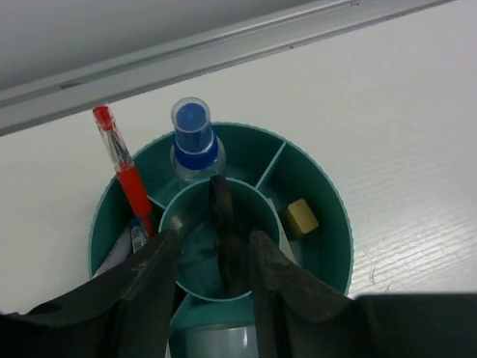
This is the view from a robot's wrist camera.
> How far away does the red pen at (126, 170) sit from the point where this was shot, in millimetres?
I'd estimate 197 millimetres.
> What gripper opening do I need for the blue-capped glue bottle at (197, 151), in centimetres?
It measures about 2.1 centimetres.
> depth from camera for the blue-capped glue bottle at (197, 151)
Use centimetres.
It's 17.8 centimetres away.
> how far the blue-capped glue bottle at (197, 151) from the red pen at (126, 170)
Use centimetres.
Estimated: 4.4 centimetres.
